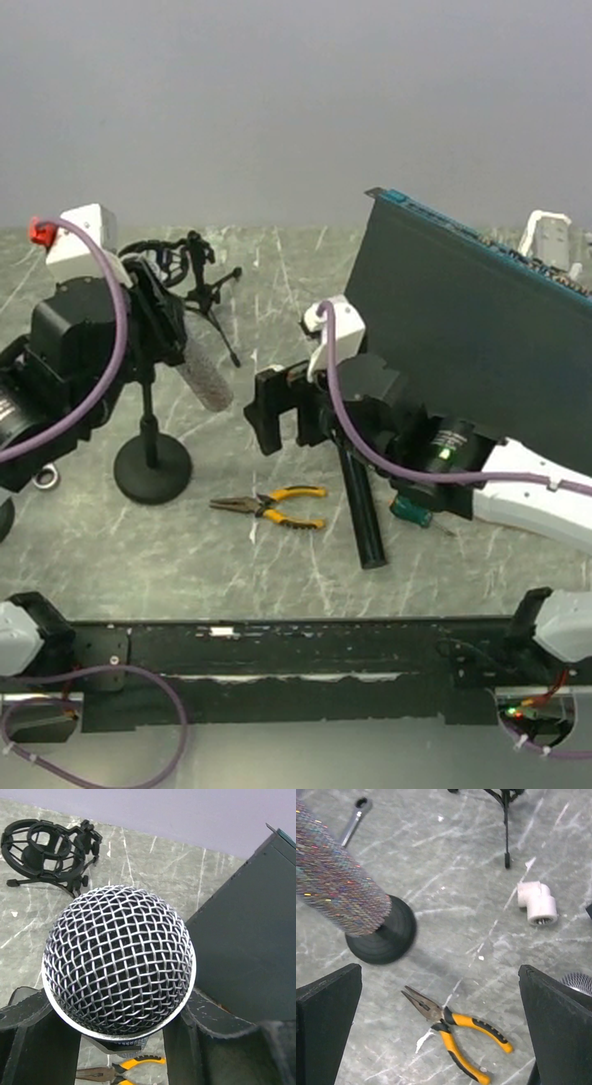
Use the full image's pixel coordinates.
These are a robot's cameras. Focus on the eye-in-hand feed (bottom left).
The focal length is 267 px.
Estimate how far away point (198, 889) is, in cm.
67.7
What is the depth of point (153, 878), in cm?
63.7
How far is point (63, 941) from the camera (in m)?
0.09
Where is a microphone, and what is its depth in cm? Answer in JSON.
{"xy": [119, 961], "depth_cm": 8.6}
